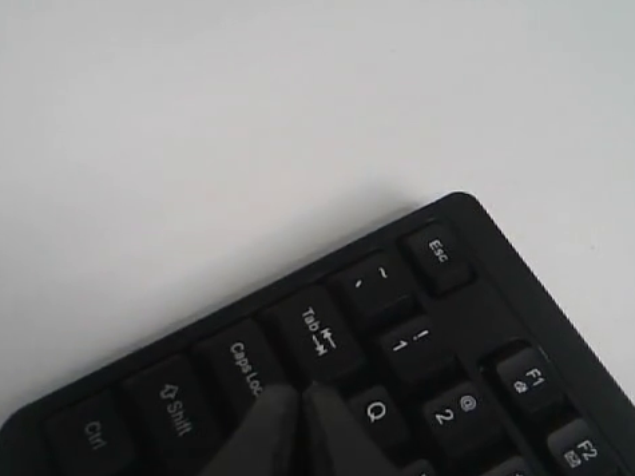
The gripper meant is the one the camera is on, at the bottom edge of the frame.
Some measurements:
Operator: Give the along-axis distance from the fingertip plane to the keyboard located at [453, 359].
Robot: About 40 millimeters.
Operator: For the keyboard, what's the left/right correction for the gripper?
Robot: For the keyboard: 38 millimeters to the right.
